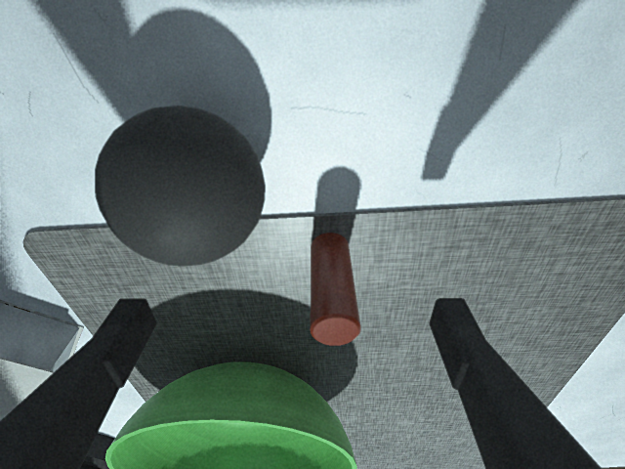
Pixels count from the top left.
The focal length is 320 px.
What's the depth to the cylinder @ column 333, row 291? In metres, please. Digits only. 0.128
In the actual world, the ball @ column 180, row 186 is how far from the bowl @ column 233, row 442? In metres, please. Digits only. 0.267
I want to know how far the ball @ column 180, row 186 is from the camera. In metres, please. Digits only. 0.090
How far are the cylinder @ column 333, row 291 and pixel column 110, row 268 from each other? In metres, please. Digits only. 0.130
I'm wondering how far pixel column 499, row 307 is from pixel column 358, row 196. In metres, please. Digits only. 0.122
